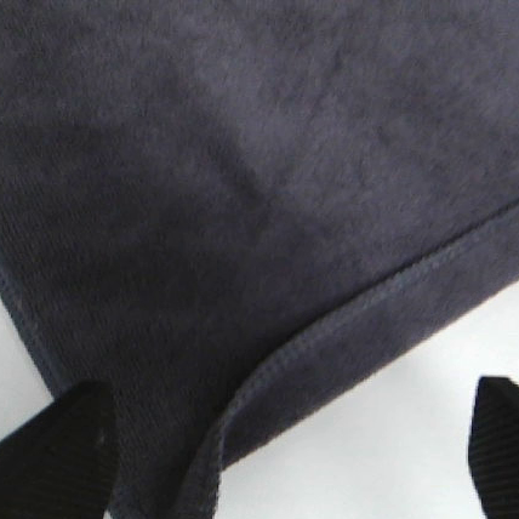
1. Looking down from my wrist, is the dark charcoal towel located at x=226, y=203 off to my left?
Yes
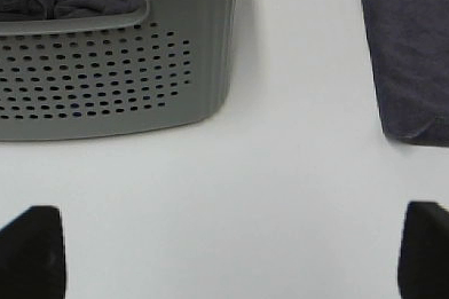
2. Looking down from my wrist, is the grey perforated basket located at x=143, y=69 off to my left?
Yes
